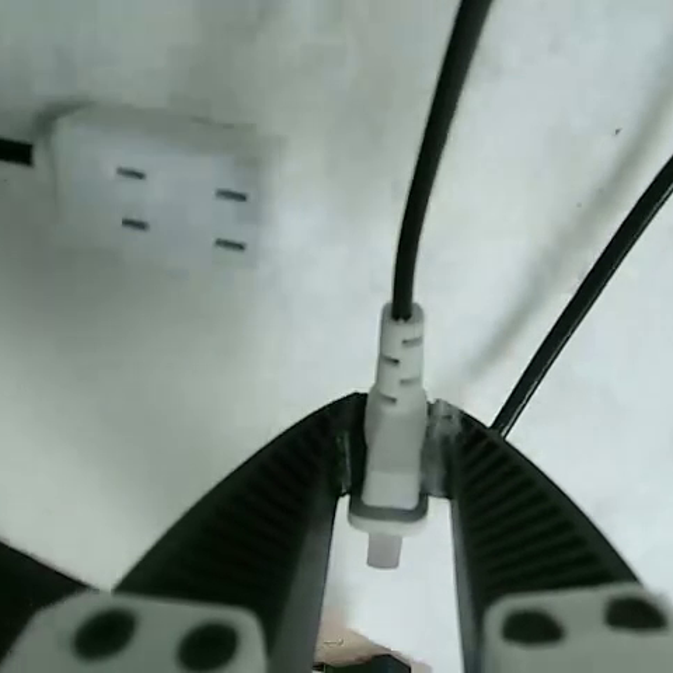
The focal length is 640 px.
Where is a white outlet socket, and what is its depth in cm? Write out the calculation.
Position in the image: (153, 185)
Edge pixels: (54, 175), (262, 199)
Apparent size = √((262 − 54)² + (199 − 175)²) = 209 px
True size ≈ 4.8 cm
Depth = focal length × true size / apparent size = 640 × 4.8 / 209 = 14.7 cm
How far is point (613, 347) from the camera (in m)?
0.178
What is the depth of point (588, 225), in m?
0.159
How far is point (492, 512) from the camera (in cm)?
10.1
